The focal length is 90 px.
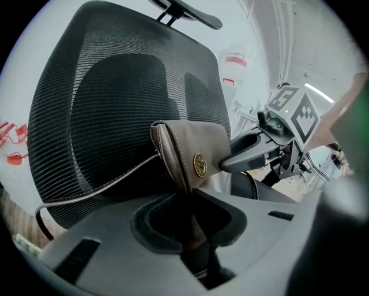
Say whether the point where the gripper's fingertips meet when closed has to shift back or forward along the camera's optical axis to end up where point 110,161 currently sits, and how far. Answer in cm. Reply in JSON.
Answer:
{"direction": "back", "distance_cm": 3.0}

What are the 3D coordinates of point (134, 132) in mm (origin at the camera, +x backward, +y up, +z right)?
(-101, 19, -64)

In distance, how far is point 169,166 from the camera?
0.309ft

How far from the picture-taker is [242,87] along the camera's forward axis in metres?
0.638

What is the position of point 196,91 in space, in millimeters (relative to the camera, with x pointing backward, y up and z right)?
(-191, 137, 27)

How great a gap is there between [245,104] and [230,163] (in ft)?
6.140

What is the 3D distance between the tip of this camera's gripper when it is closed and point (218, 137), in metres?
0.096

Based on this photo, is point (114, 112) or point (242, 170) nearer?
point (114, 112)

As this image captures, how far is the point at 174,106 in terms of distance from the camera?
0.482ft

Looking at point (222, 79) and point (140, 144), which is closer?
point (140, 144)

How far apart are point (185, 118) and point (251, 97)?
2.114m

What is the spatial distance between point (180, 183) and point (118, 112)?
112 mm

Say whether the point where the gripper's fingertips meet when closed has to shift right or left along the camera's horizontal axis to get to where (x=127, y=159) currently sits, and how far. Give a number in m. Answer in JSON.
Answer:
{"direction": "left", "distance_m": 0.079}

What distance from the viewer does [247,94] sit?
1260 mm

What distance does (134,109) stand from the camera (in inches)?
3.91

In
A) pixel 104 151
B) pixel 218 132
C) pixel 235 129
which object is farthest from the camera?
pixel 235 129

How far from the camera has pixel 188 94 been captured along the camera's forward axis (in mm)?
173

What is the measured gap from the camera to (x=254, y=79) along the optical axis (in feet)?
3.926

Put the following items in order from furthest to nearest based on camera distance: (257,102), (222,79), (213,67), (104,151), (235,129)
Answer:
(257,102) > (235,129) > (222,79) > (213,67) > (104,151)

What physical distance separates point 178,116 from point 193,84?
0.103m

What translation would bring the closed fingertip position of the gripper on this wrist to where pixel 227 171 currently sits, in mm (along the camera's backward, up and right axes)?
(-29, 11, 64)

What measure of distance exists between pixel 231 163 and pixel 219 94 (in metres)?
0.266

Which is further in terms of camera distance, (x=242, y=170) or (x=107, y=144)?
(x=242, y=170)

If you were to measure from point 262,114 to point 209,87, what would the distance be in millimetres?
183

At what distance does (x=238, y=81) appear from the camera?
58.9 centimetres

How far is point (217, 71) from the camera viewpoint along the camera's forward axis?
0.294 metres

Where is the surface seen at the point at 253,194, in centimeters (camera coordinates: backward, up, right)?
(-21.2, -14.7, 21.0)
